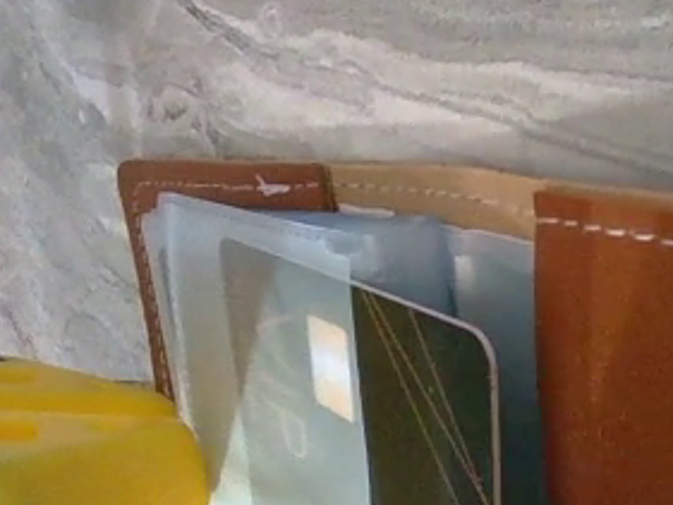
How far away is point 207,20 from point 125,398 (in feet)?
0.201

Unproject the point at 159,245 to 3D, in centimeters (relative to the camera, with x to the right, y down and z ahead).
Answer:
(-2.5, -0.1, 14.2)

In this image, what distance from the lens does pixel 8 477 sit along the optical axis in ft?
0.389

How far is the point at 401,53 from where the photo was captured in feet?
0.354

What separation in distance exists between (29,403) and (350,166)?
70 millimetres

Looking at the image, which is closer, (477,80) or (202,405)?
(477,80)

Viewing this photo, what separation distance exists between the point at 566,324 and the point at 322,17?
0.057 meters

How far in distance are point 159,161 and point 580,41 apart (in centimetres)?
8.2

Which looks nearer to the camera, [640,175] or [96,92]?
[640,175]

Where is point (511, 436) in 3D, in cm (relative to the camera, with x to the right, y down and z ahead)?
(1.6, 1.7, 8.6)

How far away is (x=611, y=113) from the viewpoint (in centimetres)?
8.6

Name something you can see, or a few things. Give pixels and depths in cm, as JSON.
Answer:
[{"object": "dark card", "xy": [429, 475], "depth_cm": 9.0}]

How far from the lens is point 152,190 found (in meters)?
0.155

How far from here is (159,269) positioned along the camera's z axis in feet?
0.470

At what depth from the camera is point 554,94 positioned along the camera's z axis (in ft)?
0.299

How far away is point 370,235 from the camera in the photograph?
9.4cm

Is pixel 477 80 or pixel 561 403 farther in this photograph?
pixel 477 80

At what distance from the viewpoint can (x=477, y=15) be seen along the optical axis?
9.7 cm
